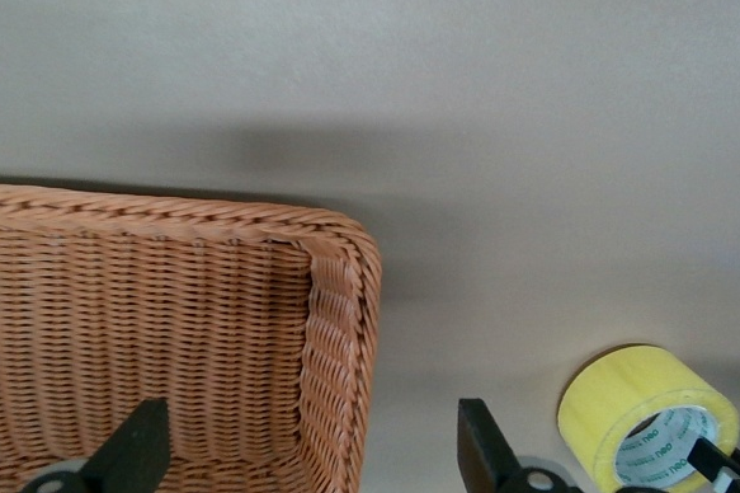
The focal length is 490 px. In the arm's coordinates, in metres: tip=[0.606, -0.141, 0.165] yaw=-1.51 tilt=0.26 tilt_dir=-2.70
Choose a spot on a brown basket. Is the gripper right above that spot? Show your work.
Brown basket: at (85, 304)
Spot straight below the gripper: (304, 247)
Gap right in the picture ≈ -0.139 m
Gap up in the picture ≈ -0.035 m
Picture right, in the arm's axes = (cos(yaw), sin(yaw)) = (cos(-1.51), sin(-1.51)) = (0.061, -0.998)
Picture up, in the arm's axes = (-sin(yaw), cos(yaw)) = (0.998, 0.061)
Move = gap right × picture right + gap up × picture up = -0.139 × (0.061, -0.998) + (-0.035) × (0.998, 0.061) = (-0.043, 0.137) m
New position = tip + move = (0.606, -0.141) + (-0.043, 0.137) = (0.563, -0.004) m
Length of the move = √((-0.043)² + 0.137²) = 0.144 m
Lined up (within 0.02 m)? 0.144 ≥ 0.02, so no
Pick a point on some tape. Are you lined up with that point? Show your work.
Tape: at (636, 409)
Spot straight below the gripper: (304, 247)
Gap right in the picture ≈ 0.220 m
Gap up in the picture ≈ -0.118 m
Picture right, in the arm's axes = (cos(yaw), sin(yaw)) = (cos(-1.51), sin(-1.51)) = (0.061, -0.998)
Picture up, in the arm's axes = (-sin(yaw), cos(yaw)) = (0.998, 0.061)
Move = gap right × picture right + gap up × picture up = 0.220 × (0.061, -0.998) + (-0.118) × (0.998, 0.061) = (-0.104, -0.227) m
New position = tip + move = (0.606, -0.141) + (-0.104, -0.227) = (0.502, -0.368) m
Length of the move = √((-0.104)² + (-0.227)²) = 0.250 m
Lined up (within 0.02 m)? 0.250 ≥ 0.02, so no
